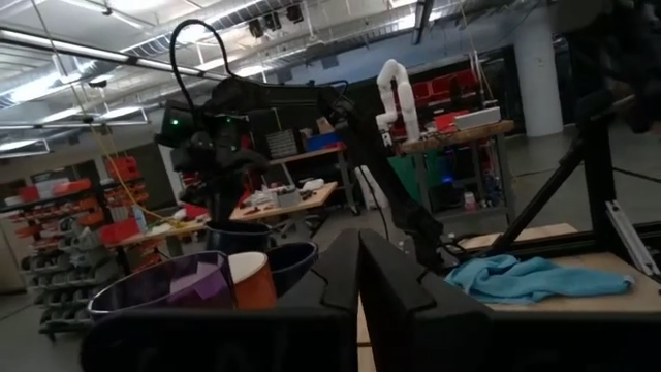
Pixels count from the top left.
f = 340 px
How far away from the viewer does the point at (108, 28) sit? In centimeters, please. 357.8 cm
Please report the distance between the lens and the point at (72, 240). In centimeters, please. 280.5 cm
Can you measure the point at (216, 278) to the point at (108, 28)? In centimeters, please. 446.6 cm
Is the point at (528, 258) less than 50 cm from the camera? no
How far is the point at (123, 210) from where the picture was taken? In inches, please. 115.0 in
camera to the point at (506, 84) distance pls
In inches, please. 195.2 in
